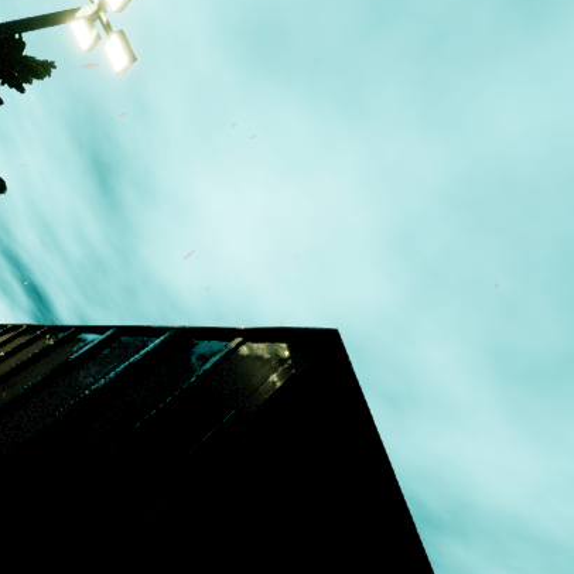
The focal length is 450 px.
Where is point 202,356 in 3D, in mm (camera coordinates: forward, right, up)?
(2963, -568, -482)

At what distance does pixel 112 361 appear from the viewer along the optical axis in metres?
3.66

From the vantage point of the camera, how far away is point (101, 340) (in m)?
4.12

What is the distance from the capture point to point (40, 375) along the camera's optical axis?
13.6 feet

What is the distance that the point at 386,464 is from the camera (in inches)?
103

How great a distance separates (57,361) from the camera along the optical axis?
439 cm

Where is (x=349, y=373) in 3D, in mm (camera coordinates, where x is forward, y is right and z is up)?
(2428, 332, -480)

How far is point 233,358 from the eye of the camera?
274 cm

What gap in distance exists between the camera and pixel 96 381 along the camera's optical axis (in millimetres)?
3358

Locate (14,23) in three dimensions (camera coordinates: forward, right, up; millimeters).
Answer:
(9142, -5385, 5124)

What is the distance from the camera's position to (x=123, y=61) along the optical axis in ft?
35.0

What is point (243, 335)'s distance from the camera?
2.90 meters
